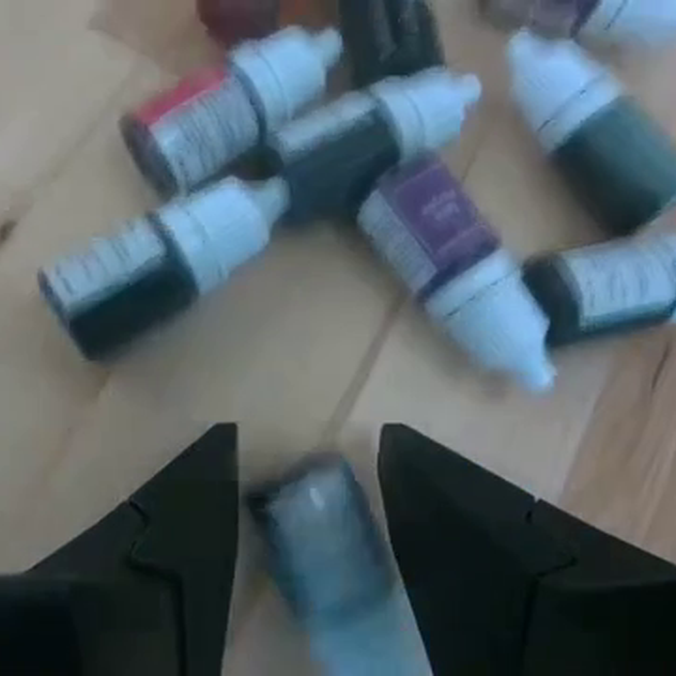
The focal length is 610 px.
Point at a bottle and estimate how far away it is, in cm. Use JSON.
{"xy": [119, 288], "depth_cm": 10.3}
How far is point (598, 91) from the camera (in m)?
0.12
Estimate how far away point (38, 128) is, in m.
0.13
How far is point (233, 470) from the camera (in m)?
0.09
